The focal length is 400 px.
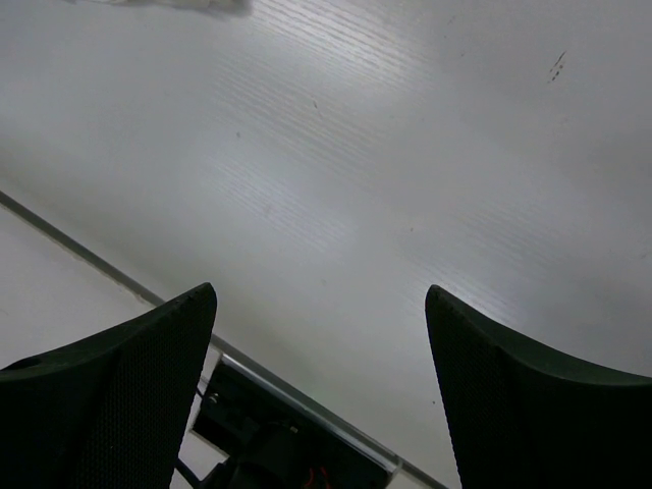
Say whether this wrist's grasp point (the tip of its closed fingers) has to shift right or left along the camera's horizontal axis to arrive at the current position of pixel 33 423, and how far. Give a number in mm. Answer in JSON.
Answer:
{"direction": "left", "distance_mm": 40}

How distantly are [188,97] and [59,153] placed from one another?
173mm

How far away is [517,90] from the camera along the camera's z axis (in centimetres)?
25.3

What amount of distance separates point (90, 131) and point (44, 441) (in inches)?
15.38

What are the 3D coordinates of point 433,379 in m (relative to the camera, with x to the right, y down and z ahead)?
(0.083, 0.116, 0.335)

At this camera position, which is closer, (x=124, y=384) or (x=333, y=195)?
(x=124, y=384)

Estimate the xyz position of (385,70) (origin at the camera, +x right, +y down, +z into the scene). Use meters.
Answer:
(0.035, -0.118, 0.276)

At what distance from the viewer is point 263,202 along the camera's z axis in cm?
33.8

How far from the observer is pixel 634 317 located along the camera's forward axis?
26.9 cm

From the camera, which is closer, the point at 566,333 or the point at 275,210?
the point at 566,333

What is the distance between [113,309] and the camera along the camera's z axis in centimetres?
43.3

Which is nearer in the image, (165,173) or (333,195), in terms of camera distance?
(333,195)

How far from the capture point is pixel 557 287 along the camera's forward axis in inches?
11.03

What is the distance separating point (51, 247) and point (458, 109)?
0.441 meters

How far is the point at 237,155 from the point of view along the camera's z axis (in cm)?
33.3

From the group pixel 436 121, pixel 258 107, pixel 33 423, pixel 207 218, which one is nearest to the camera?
pixel 33 423

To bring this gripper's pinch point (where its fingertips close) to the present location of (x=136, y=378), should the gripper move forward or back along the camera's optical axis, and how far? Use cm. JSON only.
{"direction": "back", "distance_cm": 5.9}

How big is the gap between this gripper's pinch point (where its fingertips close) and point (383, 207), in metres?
0.168

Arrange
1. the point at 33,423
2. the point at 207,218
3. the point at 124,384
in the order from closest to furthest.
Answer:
the point at 33,423 < the point at 124,384 < the point at 207,218

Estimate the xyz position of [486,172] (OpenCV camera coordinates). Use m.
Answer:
(0.104, -0.047, 0.273)

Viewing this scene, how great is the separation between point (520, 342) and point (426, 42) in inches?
9.11

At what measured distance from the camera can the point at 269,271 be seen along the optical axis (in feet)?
1.171

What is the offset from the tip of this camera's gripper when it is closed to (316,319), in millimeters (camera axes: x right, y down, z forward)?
(-11, 50, 206)

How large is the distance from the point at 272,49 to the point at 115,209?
0.228 meters

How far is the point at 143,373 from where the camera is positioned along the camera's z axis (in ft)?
0.305

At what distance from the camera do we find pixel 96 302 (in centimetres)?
43.9

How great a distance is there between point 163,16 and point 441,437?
42.3 centimetres
